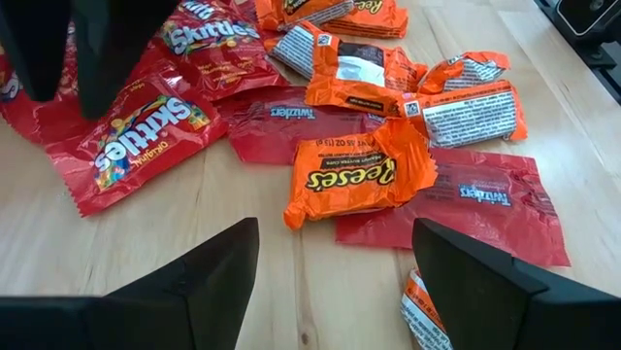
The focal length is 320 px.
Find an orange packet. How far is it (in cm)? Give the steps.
Position in the image: (361, 171)
Opposite edges: (291, 188), (428, 153)
Apparent size = √((428 − 291)² + (188 − 153)²) = 141 px
Physical size ≈ 6.5 cm
Depth = focal length × physical size / apparent size = 320 × 6.5 / 141 = 14.8 cm
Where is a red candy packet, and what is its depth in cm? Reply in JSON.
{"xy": [486, 199], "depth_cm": 15.8}
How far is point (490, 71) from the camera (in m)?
0.205
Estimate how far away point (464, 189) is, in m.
0.161
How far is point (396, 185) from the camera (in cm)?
14.5
